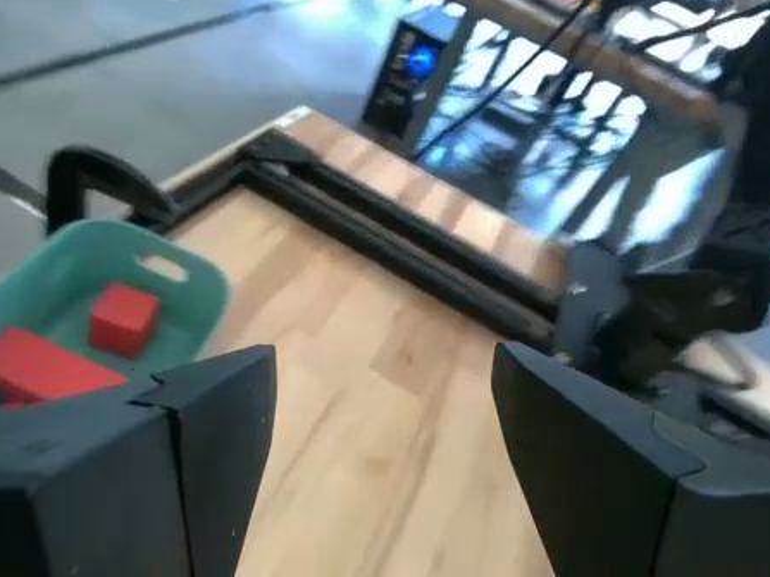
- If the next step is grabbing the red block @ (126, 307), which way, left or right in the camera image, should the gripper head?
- left
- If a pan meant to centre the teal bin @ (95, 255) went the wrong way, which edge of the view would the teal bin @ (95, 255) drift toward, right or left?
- left
